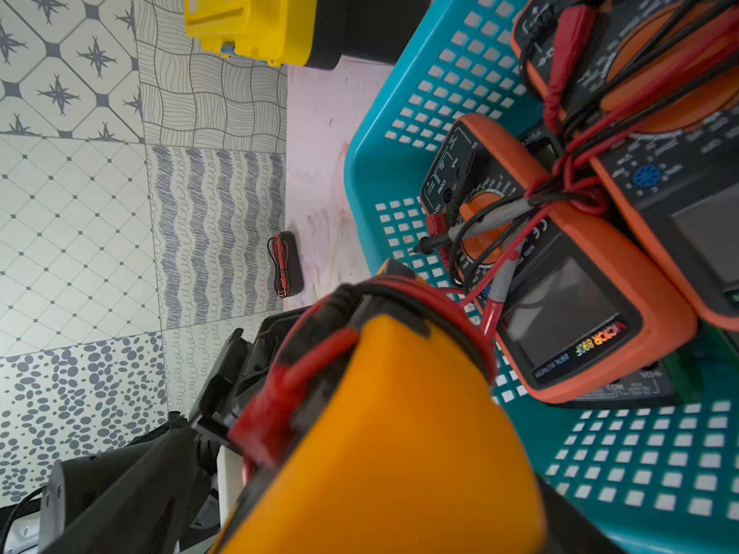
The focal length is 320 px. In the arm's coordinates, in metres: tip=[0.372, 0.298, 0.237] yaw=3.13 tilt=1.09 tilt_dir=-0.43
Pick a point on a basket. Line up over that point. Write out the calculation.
Basket: at (673, 475)
Where the gripper would land: (557, 357)
Offset right in the image ≈ 0.039 m
Offset up in the image ≈ -0.039 m
Image right, in the arm's axes = (cos(yaw), sin(yaw)) = (cos(3.13), sin(3.13)) = (-1.000, 0.012)
Image up, in the arm's axes = (-sin(yaw), cos(yaw)) = (-0.012, -1.000)
Move = offset right × image right + offset up × image up = 0.039 × (-1.000, 0.012) + (-0.039) × (-0.012, -1.000) = (-0.039, 0.039) m
New position = tip + move = (0.372, 0.298) + (-0.039, 0.039) = (0.333, 0.337) m
Length of the move = √((-0.039)² + 0.039²) = 0.055 m
Lined up before the move (within 0.02 m)? 0.055 ≥ 0.02, so no
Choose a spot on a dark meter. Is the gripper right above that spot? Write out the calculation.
Dark meter: at (597, 315)
Where the gripper would land: (557, 357)
Offset right in the image ≈ 0.016 m
Offset up in the image ≈ 0.024 m
Image right, in the arm's axes = (cos(yaw), sin(yaw)) = (cos(3.13), sin(3.13)) = (-1.000, 0.012)
Image up, in the arm's axes = (-sin(yaw), cos(yaw)) = (-0.012, -1.000)
Move = offset right × image right + offset up × image up = 0.016 × (-1.000, 0.012) + 0.024 × (-0.012, -1.000) = (-0.016, -0.024) m
New position = tip + move = (0.372, 0.298) + (-0.016, -0.024) = (0.356, 0.274) m
Length of the move = √((-0.016)² + (-0.024)²) = 0.029 m
Lined up (within 0.02 m)? 0.029 ≥ 0.02, so no
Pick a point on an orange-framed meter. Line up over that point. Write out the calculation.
Orange-framed meter: at (692, 177)
Where the gripper would land: (557, 357)
Offset right in the image ≈ 0.038 m
Offset up in the image ≈ 0.079 m
Image right, in the arm's axes = (cos(yaw), sin(yaw)) = (cos(3.13), sin(3.13)) = (-1.000, 0.012)
Image up, in the arm's axes = (-sin(yaw), cos(yaw)) = (-0.012, -1.000)
Move = offset right × image right + offset up × image up = 0.038 × (-1.000, 0.012) + 0.079 × (-0.012, -1.000) = (-0.039, -0.079) m
New position = tip + move = (0.372, 0.298) + (-0.039, -0.079) = (0.333, 0.219) m
Length of the move = √((-0.039)² + (-0.079)²) = 0.088 m
Lined up before the move (within 0.02 m)? 0.088 ≥ 0.02, so no
